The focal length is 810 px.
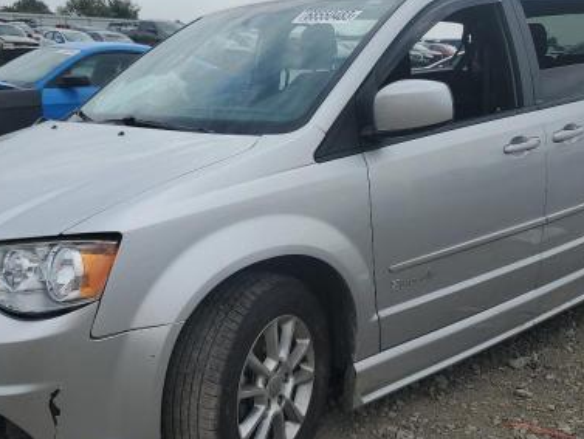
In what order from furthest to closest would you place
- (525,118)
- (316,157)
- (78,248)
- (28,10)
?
1. (28,10)
2. (525,118)
3. (316,157)
4. (78,248)

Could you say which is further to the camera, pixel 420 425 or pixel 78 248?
pixel 420 425

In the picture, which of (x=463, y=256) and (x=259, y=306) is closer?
(x=259, y=306)

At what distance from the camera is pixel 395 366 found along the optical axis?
308 centimetres

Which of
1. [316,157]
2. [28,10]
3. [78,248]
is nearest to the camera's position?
[78,248]

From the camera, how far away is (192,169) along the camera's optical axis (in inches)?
102

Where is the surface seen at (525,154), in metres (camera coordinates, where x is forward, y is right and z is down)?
(3.49, 1.01, -0.28)

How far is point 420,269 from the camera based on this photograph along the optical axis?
122 inches

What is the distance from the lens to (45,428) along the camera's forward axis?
2.35m

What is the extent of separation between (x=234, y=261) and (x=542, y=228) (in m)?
1.73

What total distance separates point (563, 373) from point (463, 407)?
2.22ft

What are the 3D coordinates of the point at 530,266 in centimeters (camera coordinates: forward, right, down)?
(362, 107, 21)

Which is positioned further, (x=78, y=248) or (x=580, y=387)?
(x=580, y=387)

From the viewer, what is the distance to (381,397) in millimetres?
3222

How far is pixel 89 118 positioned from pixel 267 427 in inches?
64.8

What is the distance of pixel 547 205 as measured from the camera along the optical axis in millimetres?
3634

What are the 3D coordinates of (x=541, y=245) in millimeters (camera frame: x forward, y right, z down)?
(3660, 1128, 119)

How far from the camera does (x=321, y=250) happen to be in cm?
273

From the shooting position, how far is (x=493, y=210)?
335cm

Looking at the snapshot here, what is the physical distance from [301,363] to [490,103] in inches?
57.6

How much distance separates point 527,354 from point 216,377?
2109mm

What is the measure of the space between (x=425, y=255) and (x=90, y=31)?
3039cm

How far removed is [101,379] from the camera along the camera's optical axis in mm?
2335
